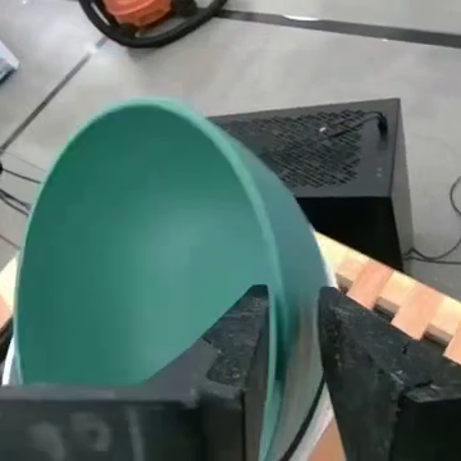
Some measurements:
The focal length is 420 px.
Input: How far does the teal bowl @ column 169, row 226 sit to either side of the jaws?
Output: Maybe 0.049 m left.
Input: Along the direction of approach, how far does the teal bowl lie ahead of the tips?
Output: Estimated 0.080 m.
